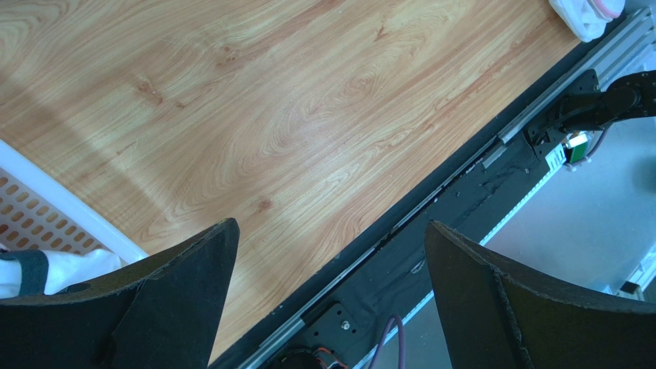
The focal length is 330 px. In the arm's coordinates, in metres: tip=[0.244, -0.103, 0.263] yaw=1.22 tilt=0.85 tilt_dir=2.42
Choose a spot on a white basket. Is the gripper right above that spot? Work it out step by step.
White basket: at (48, 222)
Spot straight below the gripper: (246, 181)
Gap right in the picture ~ -0.185 m
Gap up in the picture ~ -0.034 m
Picture right, in the arm's axes = (cos(yaw), sin(yaw)) = (cos(1.22), sin(1.22)) = (0.344, 0.939)
Picture up, in the arm's axes = (-sin(yaw), cos(yaw)) = (-0.939, 0.344)
Move = gap right * picture right + gap up * picture up = -0.185 * (0.344, 0.939) + (-0.034) * (-0.939, 0.344) = (-0.032, -0.185) m
Target = tip + move = (0.244, -0.103) + (-0.032, -0.185) = (0.212, -0.288) m
Length of the move = sqrt((-0.032)**2 + (-0.185)**2) = 0.188 m
Lined up (within 0.02 m)? 0.188 >= 0.02, so no
